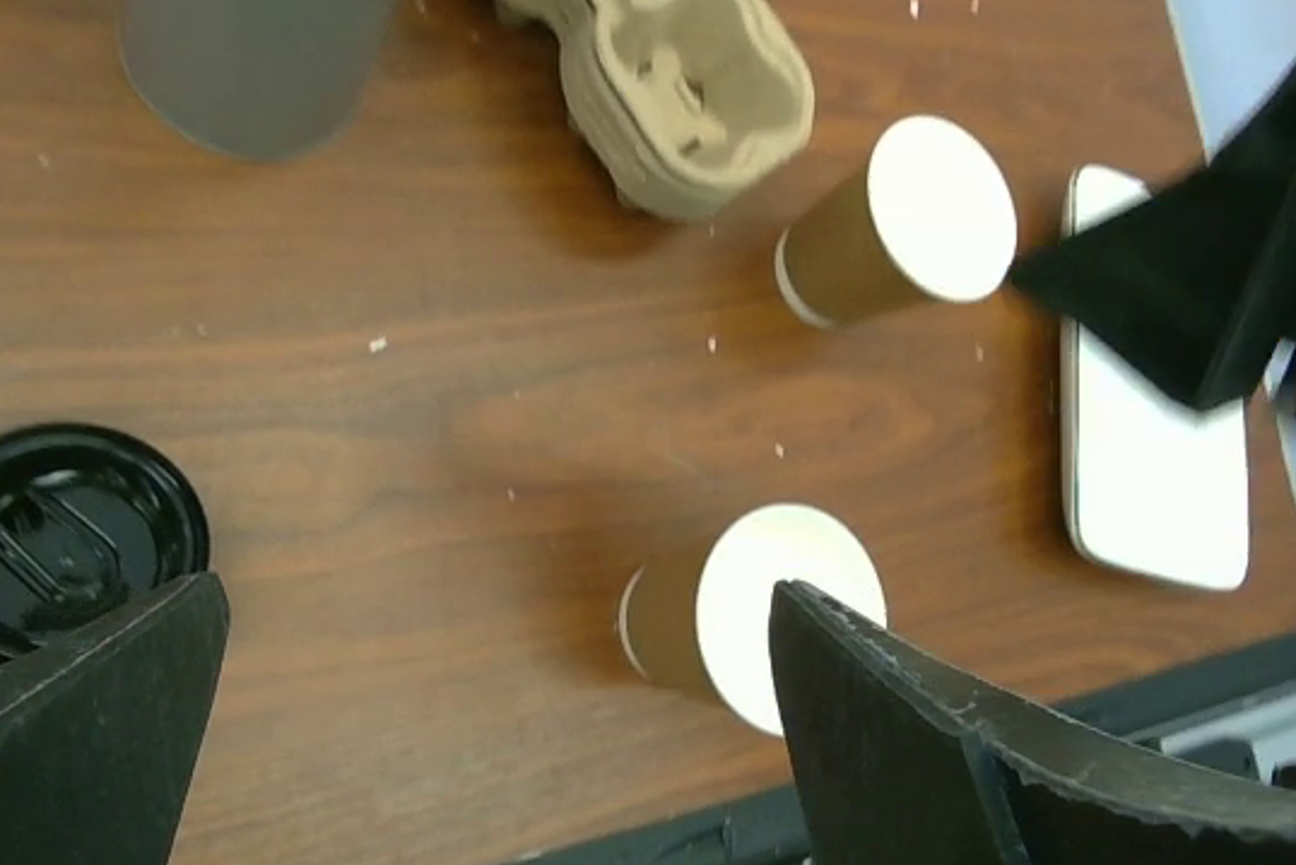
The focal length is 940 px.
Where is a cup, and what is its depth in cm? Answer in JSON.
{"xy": [692, 620], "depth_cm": 35.5}
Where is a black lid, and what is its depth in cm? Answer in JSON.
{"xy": [61, 521], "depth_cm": 33.2}
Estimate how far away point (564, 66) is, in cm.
42.3
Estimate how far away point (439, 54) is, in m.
0.452
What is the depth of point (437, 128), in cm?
44.4
